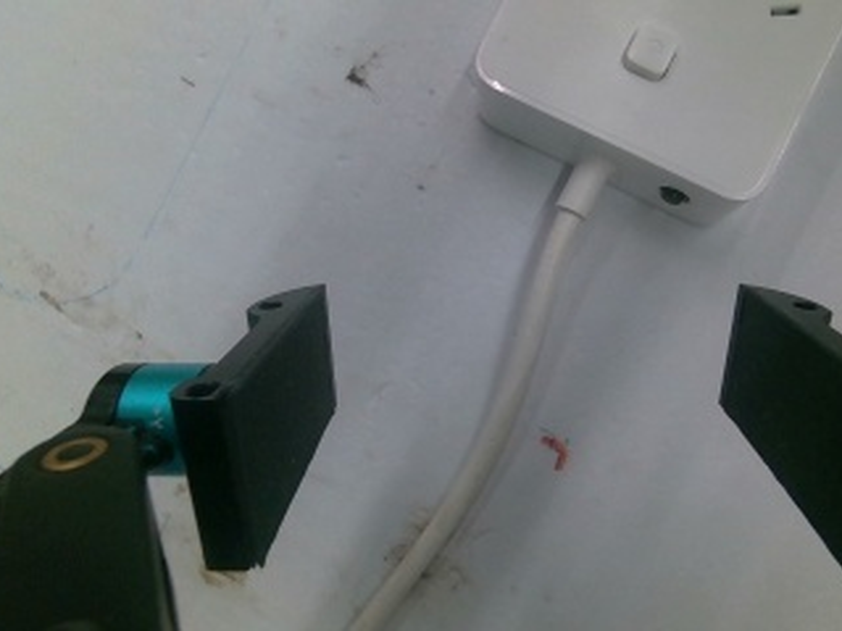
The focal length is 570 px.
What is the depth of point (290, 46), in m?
0.19
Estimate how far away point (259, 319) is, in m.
0.10
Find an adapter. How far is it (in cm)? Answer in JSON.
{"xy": [661, 85], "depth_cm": 15.1}
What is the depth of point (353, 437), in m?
0.18
